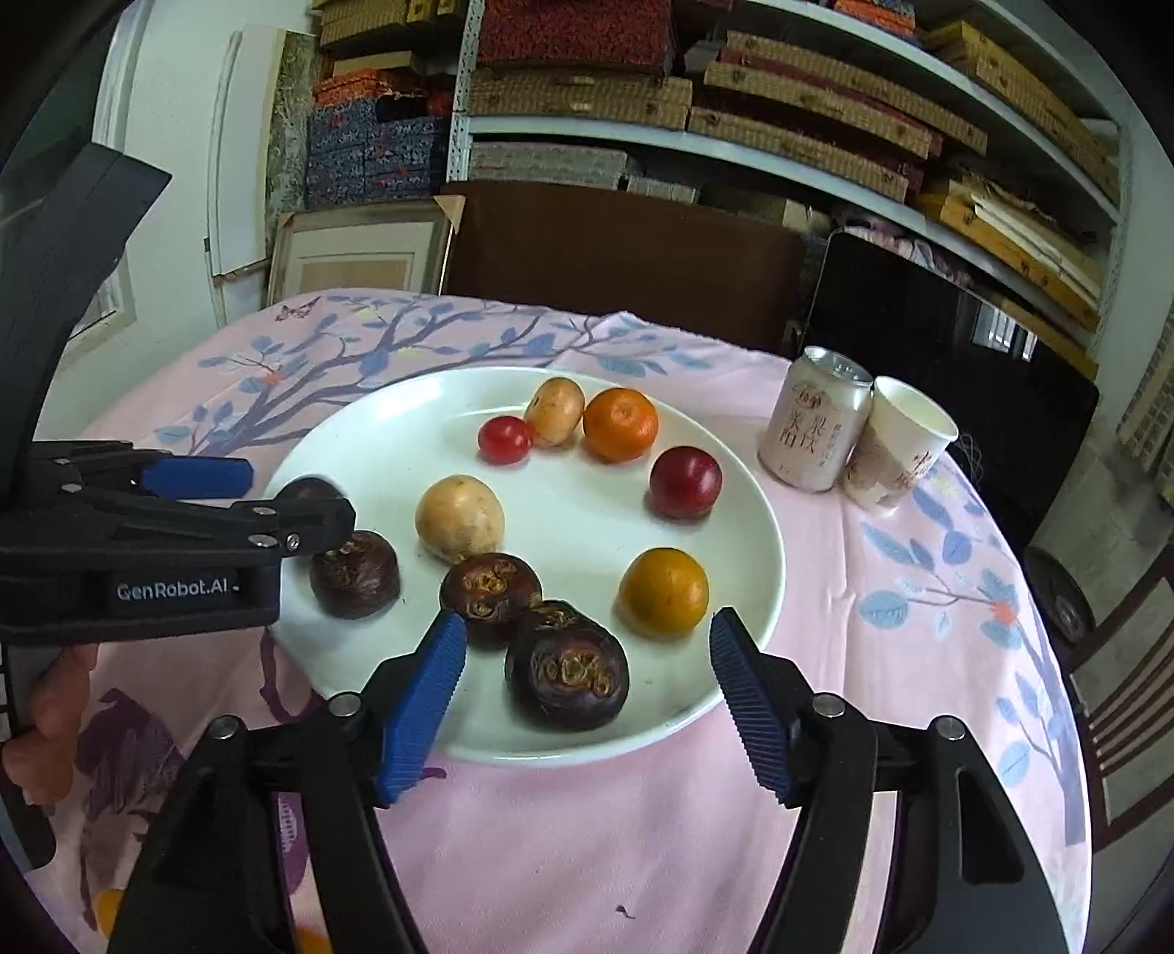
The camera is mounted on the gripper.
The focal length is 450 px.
- How wide is the dark red fruit, so I know how far to open the claw?
Options: 56 mm | 38 mm
- 38 mm
- What's the depth of the can in this frame?
Options: 103 mm | 167 mm | 270 mm | 64 mm
- 270 mm
- closest to cam between the table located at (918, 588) and the large chestnut?
Options: the large chestnut | the table
- the large chestnut
